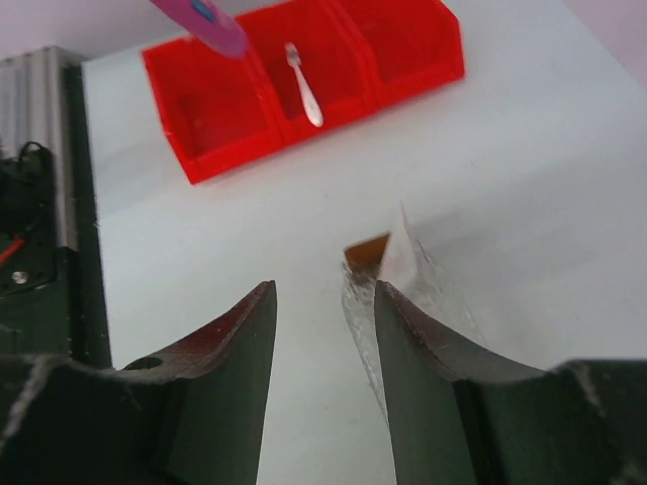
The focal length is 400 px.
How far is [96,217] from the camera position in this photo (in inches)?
19.42

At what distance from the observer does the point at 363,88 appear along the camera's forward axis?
1.534ft

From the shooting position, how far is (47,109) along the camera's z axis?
562mm

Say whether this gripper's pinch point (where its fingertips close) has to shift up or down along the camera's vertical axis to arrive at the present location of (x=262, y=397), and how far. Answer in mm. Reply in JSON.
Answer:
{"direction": "down", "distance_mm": 29}

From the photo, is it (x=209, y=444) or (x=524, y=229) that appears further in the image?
(x=524, y=229)

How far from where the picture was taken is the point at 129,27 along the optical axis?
2.043 ft

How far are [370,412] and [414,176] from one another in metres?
0.27

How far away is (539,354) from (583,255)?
12.1 cm

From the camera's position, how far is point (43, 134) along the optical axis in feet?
1.78

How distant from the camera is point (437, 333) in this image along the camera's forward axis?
9.3 cm

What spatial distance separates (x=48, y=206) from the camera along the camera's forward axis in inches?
19.08

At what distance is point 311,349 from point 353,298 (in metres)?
0.07

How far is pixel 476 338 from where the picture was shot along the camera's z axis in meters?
0.39

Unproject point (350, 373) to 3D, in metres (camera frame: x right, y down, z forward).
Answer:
(0.022, 0.126, 0.387)

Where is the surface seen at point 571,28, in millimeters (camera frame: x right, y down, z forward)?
(340, -303, 546)

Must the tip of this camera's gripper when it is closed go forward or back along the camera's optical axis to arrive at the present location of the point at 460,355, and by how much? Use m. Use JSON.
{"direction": "back", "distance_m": 0.070}

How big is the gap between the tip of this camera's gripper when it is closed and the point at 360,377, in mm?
263

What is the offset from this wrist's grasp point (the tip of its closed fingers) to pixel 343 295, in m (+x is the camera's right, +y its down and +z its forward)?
(0.017, 0.036, 0.270)

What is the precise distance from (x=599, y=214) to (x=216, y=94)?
49.8cm

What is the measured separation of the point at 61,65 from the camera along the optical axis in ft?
2.00

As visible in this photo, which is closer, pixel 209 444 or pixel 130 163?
pixel 209 444

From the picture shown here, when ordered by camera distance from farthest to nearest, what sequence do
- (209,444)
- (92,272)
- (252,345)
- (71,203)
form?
(71,203) > (92,272) > (252,345) > (209,444)

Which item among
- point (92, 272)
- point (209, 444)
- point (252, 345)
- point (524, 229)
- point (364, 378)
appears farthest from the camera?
point (92, 272)

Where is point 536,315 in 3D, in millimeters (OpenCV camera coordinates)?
(209, 71, 393)

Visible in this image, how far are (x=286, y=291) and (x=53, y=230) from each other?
300 millimetres

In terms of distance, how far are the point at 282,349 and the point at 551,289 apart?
28.2 cm

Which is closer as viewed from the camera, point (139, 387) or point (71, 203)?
point (139, 387)
